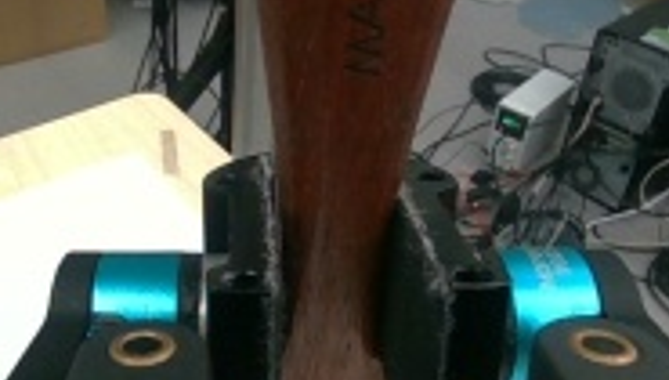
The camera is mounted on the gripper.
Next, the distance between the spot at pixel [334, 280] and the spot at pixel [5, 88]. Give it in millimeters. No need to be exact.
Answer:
1987 mm
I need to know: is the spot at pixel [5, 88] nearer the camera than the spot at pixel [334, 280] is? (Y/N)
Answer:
N
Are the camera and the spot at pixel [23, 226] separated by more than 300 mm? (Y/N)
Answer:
Y
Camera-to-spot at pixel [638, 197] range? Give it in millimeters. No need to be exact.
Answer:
1642 mm
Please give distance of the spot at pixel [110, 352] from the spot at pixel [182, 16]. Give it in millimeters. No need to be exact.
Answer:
2197 mm
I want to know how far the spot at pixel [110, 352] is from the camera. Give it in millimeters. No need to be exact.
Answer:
66 mm
